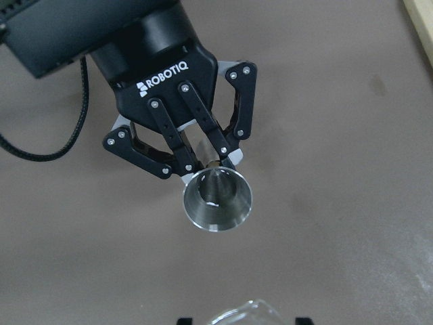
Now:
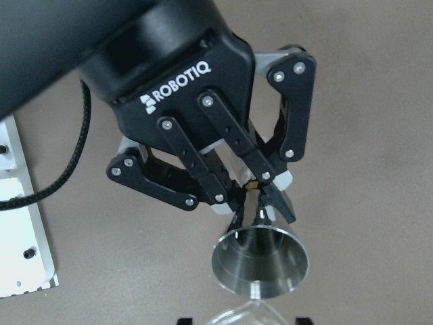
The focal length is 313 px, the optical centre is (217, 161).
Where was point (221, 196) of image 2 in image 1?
moved
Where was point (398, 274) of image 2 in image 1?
[304, 300]
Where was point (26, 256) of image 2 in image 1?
out of view
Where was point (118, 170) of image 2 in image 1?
moved
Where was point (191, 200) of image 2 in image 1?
moved
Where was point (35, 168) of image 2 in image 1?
out of view
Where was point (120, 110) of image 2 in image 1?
moved
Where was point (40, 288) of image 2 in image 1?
out of view
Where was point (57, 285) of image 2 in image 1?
out of view
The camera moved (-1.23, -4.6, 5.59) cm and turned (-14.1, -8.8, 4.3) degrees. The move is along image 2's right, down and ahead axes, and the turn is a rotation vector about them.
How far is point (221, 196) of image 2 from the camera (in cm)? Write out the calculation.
Match in image 1: it moved, so can't triangulate
Estimated depth ≈ 19.0 cm
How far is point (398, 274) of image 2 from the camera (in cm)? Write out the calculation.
Match in image 1: (304, 300)
Lens distortion: small
Corrected for the turn = (304, 300) rotated by (14.1, 8.8, -4.3) degrees = (357, 212)
Disparity in y = 212 - 274 = -62 px
Pixels from centre = 212 - 161 = 51 px
Depth = (focal length · move down - pixels from centre · move ahead) / disparity = (313 · (-4.6) - 51 · 5.59) / (-62) = (-1439.8 - 285.09) / (-62) = -1724.89 / (-62) = 27.8 cm
